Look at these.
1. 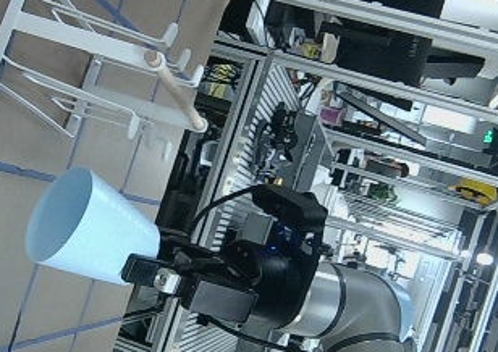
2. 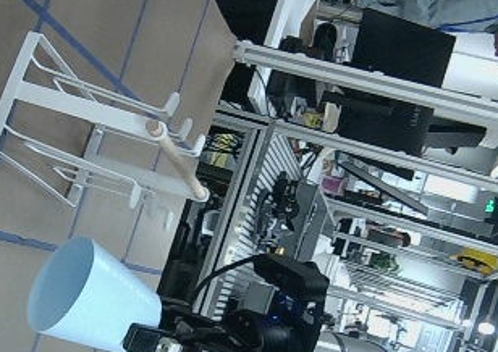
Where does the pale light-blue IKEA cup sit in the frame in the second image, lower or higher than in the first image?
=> lower
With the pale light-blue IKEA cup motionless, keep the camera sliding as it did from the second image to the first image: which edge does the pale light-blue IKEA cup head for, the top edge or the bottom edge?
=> the top edge
